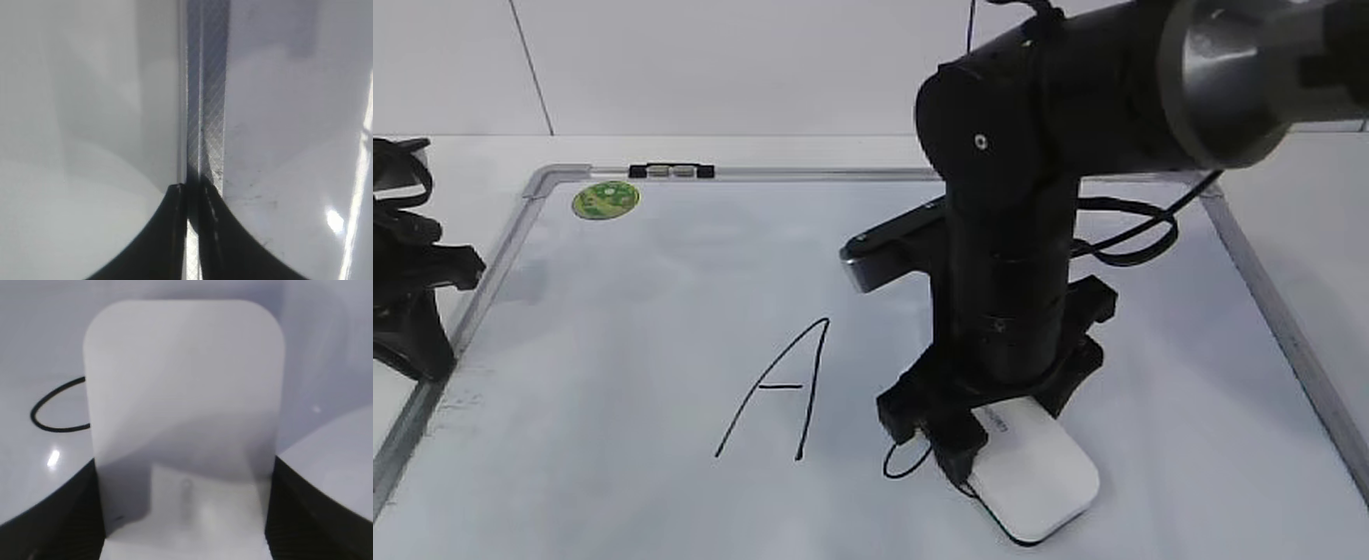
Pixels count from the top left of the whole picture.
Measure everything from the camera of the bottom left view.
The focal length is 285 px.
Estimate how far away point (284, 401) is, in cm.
12.9
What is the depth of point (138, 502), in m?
0.099
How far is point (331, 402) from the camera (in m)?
0.130
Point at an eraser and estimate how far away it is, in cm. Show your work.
Position in the image: (183, 397)
Opposite edges: (91, 430), (277, 430)
Size in pixels = 277 - 91 = 186 px
Actual size ≈ 5.9 cm
Depth = focal length × actual size / size in pixels = 285 × 5.9 / 186 = 9.0 cm
